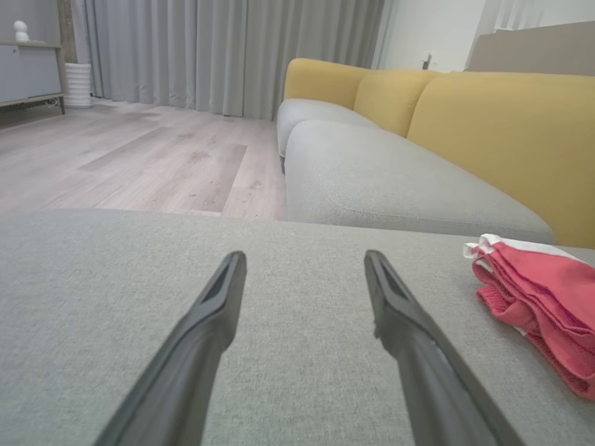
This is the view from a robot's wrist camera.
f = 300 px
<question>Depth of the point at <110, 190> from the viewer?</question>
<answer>About 50.2in</answer>
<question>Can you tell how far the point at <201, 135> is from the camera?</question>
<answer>About 93.3in</answer>
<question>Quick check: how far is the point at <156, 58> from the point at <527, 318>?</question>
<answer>About 151.4in</answer>
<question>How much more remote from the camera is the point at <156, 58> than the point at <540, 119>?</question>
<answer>About 95.1in</answer>
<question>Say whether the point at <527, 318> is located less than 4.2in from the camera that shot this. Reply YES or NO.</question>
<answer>NO</answer>
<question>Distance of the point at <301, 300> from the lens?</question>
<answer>About 9.8in</answer>
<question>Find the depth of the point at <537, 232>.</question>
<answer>About 25.0in</answer>
